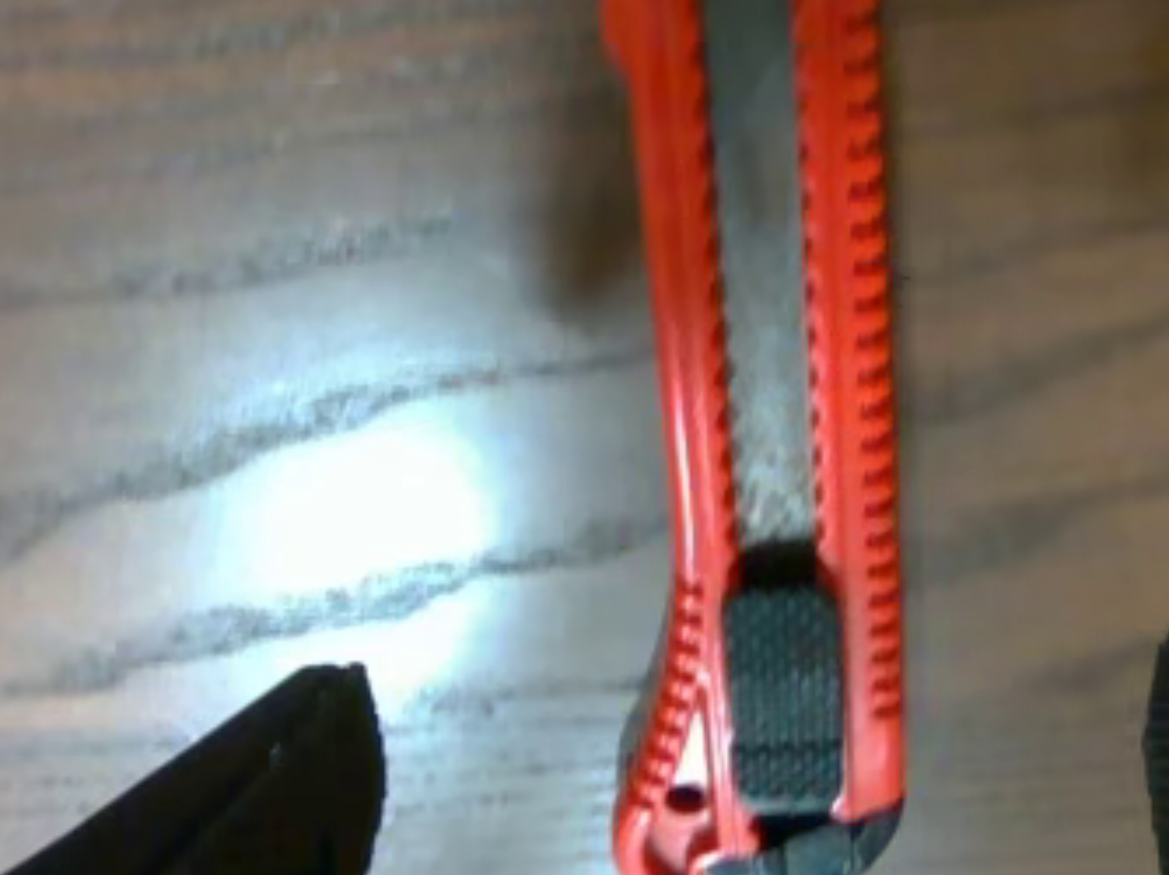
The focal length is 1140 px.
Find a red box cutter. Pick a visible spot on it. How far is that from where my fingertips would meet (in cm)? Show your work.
Where the fingertips would meet: at (719, 748), depth ≈ 9.5 cm
Red box cutter: at (757, 806), depth ≈ 14.0 cm
Ahead = object depth − fingertip depth = 14.0 − 9.5 = 4.5 cm
Right of the fingertips ≈ 0.5 cm
Down from the fingertips ≈ 2.4 cm
Straight-line distance = √(ahead² + right² + down²) = √(4.5² + 0.5² + 2.4²) = 5.1 cm
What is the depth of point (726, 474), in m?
0.125
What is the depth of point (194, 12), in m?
0.116
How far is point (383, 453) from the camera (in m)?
0.135
